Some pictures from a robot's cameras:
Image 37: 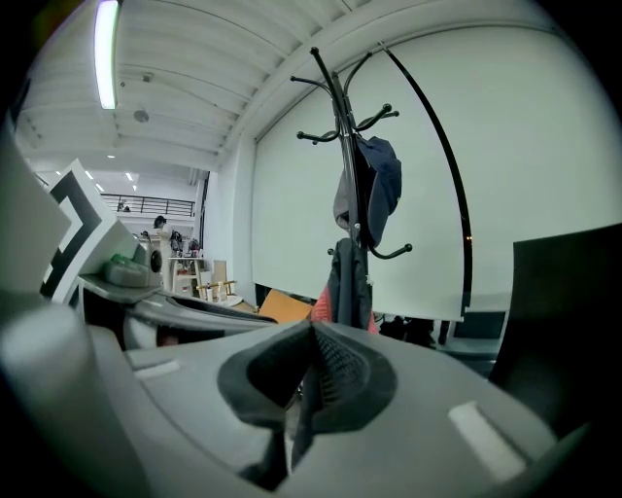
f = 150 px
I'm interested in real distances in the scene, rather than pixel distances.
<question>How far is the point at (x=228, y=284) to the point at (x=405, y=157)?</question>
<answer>Straight line: 1.69 m.</answer>
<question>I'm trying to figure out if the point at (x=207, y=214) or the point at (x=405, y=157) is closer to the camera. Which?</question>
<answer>The point at (x=405, y=157).</answer>
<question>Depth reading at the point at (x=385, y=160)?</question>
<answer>0.24 m, roughly.</answer>
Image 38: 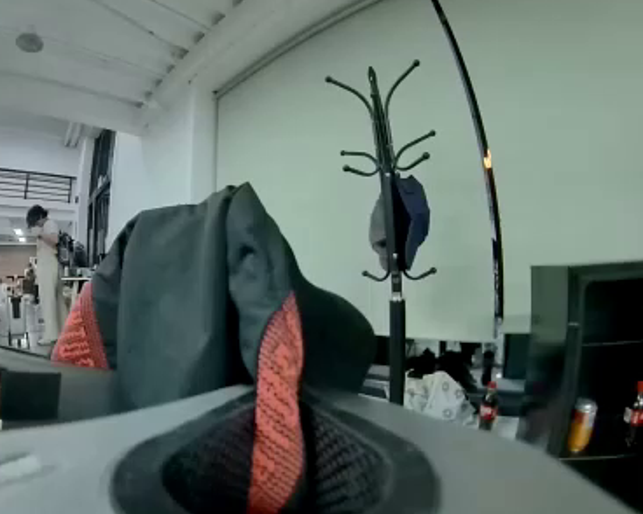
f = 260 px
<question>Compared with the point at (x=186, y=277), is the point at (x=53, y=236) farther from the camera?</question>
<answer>Yes.</answer>
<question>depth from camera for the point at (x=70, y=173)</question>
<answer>Maybe 5.01 m.</answer>
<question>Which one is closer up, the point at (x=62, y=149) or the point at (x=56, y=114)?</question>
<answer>The point at (x=56, y=114) is closer to the camera.</answer>
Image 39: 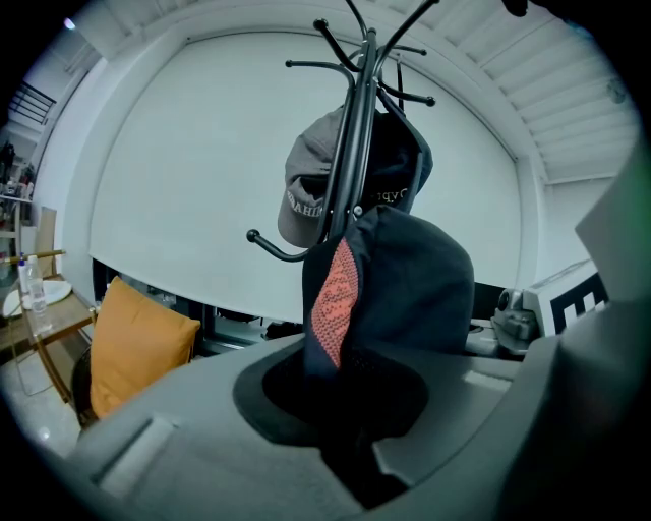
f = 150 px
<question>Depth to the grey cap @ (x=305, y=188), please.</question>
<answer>I'd say 0.22 m.</answer>
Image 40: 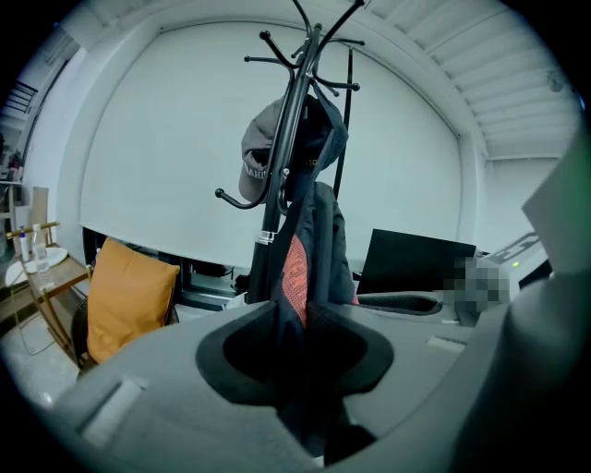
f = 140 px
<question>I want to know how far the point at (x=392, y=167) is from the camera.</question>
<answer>Close to 0.73 m.</answer>
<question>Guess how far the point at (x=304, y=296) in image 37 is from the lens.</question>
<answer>The camera is 0.98 m from the point at (x=304, y=296) in image 37.</answer>
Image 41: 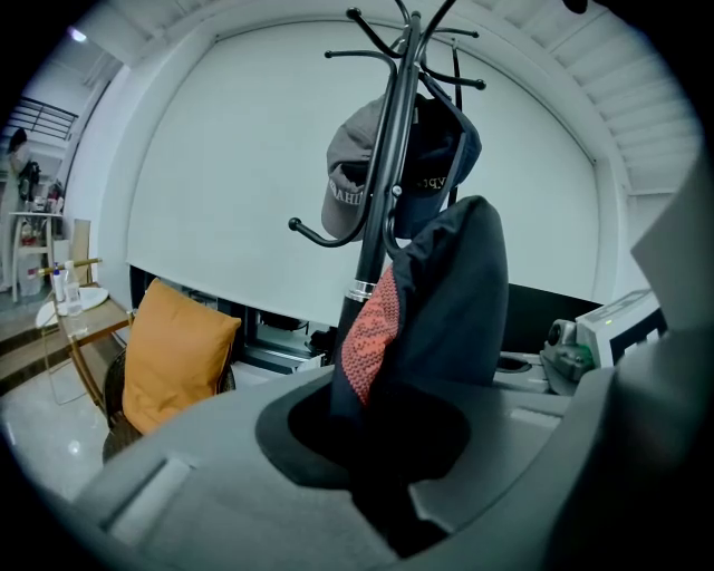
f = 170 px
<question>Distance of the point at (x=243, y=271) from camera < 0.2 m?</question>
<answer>No.</answer>
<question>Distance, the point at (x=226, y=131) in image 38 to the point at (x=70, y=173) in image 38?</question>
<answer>6.83 m or so.</answer>
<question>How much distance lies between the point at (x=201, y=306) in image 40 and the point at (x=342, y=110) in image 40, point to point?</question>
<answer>It comes to 1.42 m.</answer>
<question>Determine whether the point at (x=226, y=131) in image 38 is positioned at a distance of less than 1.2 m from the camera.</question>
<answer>No.</answer>
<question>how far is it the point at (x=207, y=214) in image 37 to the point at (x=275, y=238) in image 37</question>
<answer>Approximately 2.60 m.</answer>
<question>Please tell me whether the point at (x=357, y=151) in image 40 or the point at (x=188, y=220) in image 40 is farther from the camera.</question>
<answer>The point at (x=357, y=151) in image 40, by depth.</answer>
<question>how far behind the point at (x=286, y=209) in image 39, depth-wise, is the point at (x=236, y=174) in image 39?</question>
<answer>Just about 0.22 m.</answer>
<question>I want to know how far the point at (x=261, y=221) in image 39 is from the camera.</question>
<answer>The camera is 0.52 m from the point at (x=261, y=221) in image 39.</answer>
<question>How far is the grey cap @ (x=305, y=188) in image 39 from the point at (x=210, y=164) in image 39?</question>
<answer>Somewhere around 0.57 m.</answer>
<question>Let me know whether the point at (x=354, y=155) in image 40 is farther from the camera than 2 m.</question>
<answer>No.</answer>
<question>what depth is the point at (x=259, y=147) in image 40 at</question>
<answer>Close to 0.26 m.</answer>
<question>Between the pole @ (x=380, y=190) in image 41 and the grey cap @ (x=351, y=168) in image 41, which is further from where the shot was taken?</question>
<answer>The grey cap is farther.</answer>
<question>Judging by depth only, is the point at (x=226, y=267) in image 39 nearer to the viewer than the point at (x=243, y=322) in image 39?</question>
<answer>Yes.</answer>
